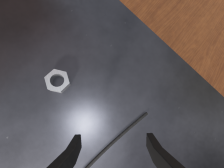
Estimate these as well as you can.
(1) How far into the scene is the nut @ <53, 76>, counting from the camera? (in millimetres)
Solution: 231
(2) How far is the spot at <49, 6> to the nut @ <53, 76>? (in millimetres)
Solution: 162
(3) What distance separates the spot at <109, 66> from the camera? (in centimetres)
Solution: 27.4
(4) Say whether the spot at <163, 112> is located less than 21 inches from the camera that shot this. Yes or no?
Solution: yes
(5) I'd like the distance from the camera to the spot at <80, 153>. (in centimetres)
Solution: 22.9
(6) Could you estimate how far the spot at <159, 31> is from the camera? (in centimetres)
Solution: 115.8
